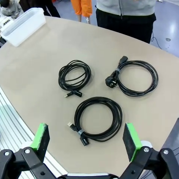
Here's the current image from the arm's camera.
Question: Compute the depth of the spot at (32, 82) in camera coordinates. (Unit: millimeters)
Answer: 595 mm

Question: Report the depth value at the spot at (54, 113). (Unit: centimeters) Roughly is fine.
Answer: 48 cm

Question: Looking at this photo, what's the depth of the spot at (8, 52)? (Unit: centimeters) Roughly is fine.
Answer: 80 cm

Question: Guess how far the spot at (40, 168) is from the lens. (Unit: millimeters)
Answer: 84 mm

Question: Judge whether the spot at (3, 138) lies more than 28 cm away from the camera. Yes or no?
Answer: yes

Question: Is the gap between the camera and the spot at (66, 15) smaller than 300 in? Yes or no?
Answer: yes

